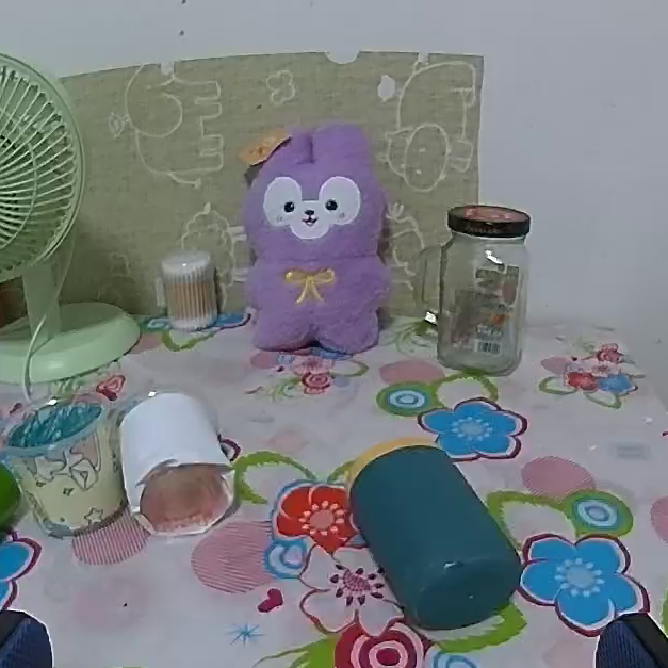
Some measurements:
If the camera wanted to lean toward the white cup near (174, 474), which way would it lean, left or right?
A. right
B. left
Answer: B.
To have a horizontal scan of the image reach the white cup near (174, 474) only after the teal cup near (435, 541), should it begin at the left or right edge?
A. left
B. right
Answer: B.
